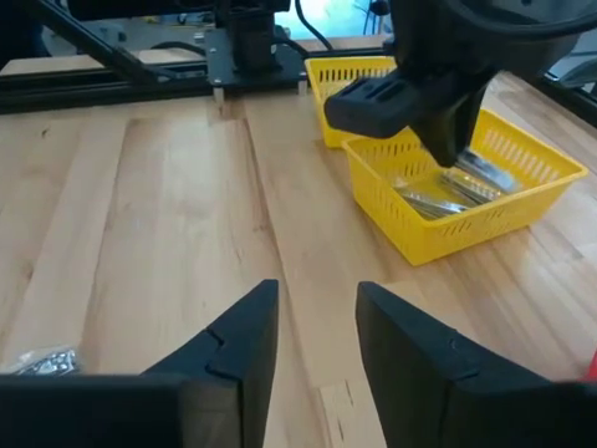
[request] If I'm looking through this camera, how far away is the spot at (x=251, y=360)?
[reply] Roughly 65 millimetres
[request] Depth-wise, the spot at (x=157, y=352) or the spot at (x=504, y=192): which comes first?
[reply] The spot at (x=157, y=352)
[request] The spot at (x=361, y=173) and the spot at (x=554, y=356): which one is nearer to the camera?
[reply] The spot at (x=554, y=356)
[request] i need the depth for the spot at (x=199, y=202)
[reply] Roughly 357 millimetres
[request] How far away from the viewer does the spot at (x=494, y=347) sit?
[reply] Roughly 257 millimetres
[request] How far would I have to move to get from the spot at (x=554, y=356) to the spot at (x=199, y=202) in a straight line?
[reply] Roughly 286 millimetres
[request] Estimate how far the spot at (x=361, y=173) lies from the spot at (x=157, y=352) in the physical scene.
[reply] Roughly 196 millimetres
